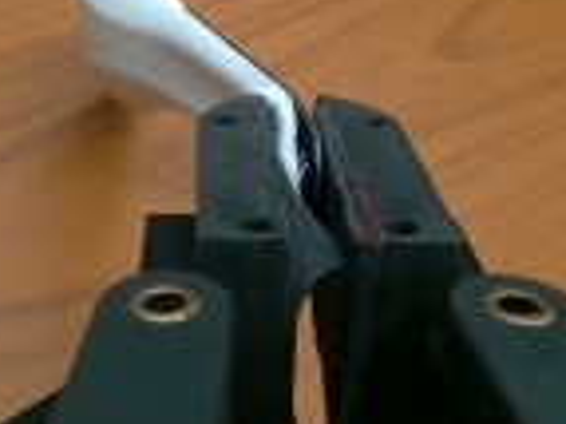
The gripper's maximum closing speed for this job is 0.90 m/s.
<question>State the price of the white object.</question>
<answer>Can't tell from the photo.</answer>
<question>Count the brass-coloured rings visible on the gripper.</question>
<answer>There are two brass-coloured rings.</answer>
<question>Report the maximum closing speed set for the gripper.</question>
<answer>The maximum closing speed is set to 0.90 m/s.</answer>
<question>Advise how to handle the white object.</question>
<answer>Hold it gently but firmly.</answer>
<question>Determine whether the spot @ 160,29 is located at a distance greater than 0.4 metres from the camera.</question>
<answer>no</answer>
